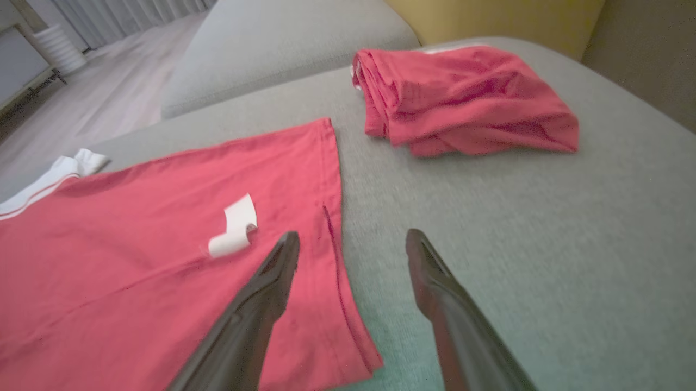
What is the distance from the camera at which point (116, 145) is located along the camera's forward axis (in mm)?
337

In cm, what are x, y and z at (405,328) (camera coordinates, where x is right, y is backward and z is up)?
(3.1, -14.6, -6.1)

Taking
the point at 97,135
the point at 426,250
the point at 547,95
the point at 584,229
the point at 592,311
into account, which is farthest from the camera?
the point at 97,135

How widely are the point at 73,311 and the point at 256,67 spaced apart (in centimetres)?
47.7

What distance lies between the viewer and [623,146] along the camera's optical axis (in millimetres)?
195

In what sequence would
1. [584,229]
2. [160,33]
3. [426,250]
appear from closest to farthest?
[426,250] → [584,229] → [160,33]

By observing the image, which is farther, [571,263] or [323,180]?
[323,180]

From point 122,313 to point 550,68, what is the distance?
1.487 ft

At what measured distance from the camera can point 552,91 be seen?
0.20 metres

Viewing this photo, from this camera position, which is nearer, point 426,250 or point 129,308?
point 426,250

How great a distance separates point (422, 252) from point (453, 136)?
130 millimetres

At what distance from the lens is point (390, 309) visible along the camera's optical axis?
0.15 meters

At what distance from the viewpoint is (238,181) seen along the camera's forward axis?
229 mm

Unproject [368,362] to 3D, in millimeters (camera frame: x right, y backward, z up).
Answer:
(10, -132, -72)

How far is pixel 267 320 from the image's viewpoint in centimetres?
7.7

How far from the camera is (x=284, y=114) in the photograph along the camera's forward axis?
293mm

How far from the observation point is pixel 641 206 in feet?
0.53

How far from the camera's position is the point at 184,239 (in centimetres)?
19.8

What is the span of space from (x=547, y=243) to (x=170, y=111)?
0.63 metres

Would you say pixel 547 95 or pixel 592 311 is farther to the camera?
pixel 547 95

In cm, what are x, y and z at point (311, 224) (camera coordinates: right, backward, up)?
(-2.5, -18.2, -0.5)

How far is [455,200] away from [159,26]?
3973 mm
